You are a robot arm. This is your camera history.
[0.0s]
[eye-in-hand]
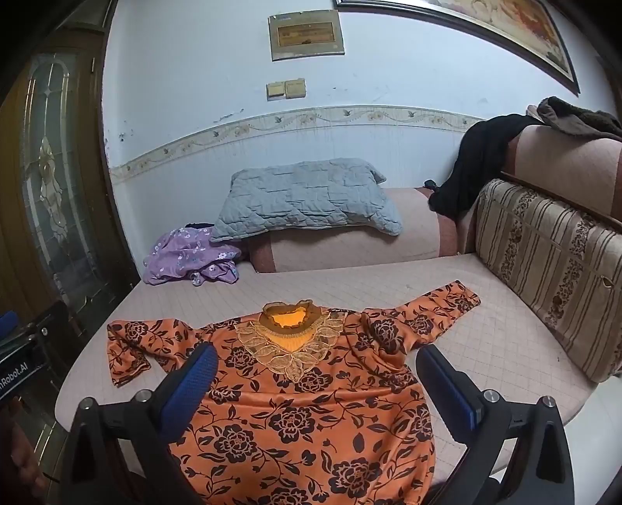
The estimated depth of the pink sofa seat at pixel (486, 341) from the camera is 431 mm.
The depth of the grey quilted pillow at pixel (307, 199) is 725 mm.
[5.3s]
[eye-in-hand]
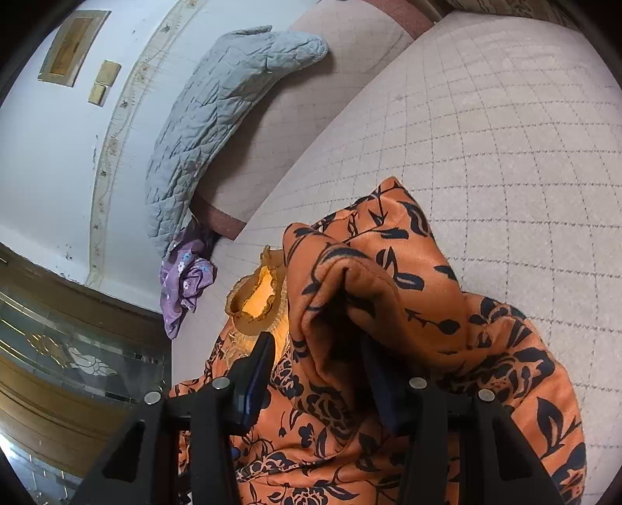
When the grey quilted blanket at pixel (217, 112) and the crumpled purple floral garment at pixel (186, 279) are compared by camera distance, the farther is the crumpled purple floral garment.
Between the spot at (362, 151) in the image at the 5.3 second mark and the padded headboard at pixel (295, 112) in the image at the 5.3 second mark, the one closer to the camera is the spot at (362, 151) in the image at the 5.3 second mark.
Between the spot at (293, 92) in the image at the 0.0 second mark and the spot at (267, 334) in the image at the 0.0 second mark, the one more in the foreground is the spot at (267, 334) in the image at the 0.0 second mark.
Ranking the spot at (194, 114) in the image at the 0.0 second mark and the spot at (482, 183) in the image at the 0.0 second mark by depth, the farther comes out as the spot at (194, 114) in the image at the 0.0 second mark.
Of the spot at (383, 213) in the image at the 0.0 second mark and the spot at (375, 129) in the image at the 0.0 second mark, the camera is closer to the spot at (383, 213) in the image at the 0.0 second mark.
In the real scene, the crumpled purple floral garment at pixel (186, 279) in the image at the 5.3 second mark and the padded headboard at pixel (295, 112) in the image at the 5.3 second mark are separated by 472 mm, point to point.
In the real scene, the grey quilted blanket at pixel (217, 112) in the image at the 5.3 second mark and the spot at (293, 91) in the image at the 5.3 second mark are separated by 151 mm, point to point.
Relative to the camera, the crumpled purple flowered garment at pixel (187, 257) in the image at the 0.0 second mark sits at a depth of 756 mm.
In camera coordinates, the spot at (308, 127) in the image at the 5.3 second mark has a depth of 421 mm.
